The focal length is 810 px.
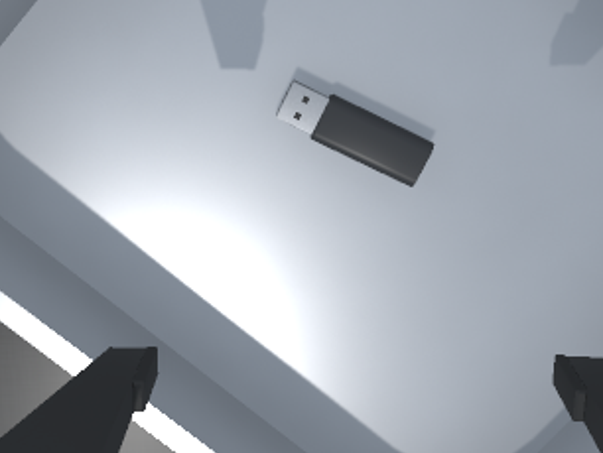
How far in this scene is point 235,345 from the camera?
265 mm

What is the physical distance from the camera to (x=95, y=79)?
0.778ft

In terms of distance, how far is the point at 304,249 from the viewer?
10.04 inches

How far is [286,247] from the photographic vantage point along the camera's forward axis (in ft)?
0.84

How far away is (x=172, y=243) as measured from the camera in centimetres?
25.3

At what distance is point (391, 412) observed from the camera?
0.27 m

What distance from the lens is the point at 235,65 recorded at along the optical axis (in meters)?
0.24

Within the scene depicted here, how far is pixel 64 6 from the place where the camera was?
230 mm
